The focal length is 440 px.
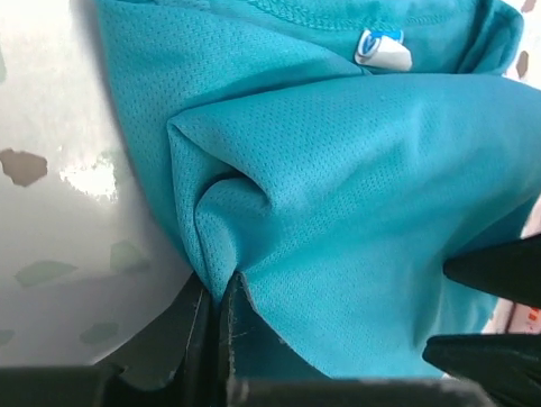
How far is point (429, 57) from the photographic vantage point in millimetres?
189

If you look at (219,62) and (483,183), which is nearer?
(219,62)

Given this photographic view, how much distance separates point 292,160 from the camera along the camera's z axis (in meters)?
0.122

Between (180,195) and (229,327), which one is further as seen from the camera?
(180,195)

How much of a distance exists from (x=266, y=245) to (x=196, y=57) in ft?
0.194

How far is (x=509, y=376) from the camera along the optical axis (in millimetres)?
182

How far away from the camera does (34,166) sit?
0.329 feet

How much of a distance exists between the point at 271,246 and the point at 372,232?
0.183 ft

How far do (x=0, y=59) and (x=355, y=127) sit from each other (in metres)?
0.094

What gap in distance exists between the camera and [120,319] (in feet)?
0.430

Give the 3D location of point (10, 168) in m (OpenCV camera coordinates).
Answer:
(-0.060, -0.008, 0.097)

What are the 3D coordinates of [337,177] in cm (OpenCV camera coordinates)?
(2.0, -0.8, 13.4)

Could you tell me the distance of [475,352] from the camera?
186 millimetres

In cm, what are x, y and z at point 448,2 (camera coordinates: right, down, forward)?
(7.5, -8.4, 18.9)

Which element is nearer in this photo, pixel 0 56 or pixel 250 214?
pixel 0 56

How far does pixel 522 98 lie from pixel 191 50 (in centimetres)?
14.7

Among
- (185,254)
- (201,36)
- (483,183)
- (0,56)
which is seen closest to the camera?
(0,56)

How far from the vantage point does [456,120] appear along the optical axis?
162 mm

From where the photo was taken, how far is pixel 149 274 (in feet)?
0.439

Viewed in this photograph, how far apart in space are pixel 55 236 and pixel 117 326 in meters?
0.037

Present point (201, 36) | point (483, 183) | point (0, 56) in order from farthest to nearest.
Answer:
point (483, 183), point (201, 36), point (0, 56)

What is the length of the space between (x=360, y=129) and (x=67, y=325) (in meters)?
0.103

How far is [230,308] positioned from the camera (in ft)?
0.344
